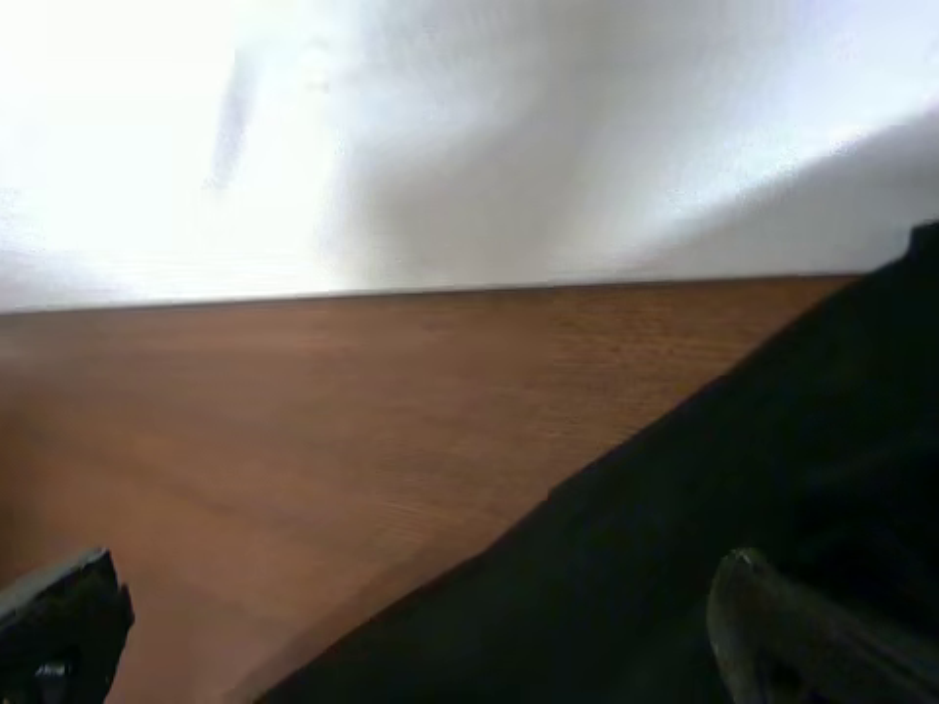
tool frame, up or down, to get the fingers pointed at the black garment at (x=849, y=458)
Down.
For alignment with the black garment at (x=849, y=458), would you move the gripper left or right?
Right.
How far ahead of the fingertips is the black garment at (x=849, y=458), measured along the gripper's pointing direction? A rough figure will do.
Approximately 6cm.
